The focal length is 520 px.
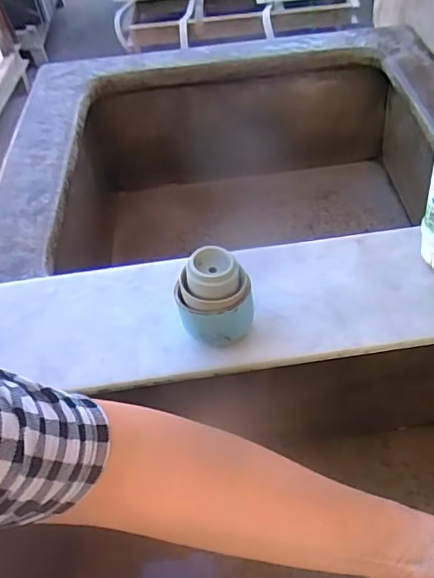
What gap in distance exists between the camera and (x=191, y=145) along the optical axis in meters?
1.027

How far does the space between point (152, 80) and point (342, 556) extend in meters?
0.852

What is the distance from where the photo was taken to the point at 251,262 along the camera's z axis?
0.528 metres

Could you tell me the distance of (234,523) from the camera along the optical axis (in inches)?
11.46

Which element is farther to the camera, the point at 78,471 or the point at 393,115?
the point at 393,115

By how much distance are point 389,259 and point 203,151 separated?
607mm

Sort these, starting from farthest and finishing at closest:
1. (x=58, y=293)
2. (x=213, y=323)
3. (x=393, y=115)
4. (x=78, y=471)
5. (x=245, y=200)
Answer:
(x=245, y=200) → (x=393, y=115) → (x=58, y=293) → (x=213, y=323) → (x=78, y=471)

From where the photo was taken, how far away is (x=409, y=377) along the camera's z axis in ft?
1.723

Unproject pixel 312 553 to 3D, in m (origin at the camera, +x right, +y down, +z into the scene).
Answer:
(0.060, 0.165, 0.295)

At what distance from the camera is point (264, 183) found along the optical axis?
3.424 feet

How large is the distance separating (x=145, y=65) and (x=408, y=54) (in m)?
0.438

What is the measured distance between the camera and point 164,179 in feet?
3.563

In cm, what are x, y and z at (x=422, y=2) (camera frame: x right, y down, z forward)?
(35.6, -47.9, 92.6)

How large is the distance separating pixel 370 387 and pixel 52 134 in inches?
22.70

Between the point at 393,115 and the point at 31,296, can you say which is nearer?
the point at 31,296

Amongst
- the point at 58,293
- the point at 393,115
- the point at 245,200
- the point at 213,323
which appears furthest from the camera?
the point at 245,200

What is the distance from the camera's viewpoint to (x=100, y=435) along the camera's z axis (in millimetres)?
274

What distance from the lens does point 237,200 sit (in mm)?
1040

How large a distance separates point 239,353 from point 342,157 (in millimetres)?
710

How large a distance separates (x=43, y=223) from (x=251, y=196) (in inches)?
18.75

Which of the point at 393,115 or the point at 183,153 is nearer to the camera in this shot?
the point at 393,115

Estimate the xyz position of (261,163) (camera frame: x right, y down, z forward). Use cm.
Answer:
(9.3, -23.2, 104.0)

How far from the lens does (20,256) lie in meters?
0.614
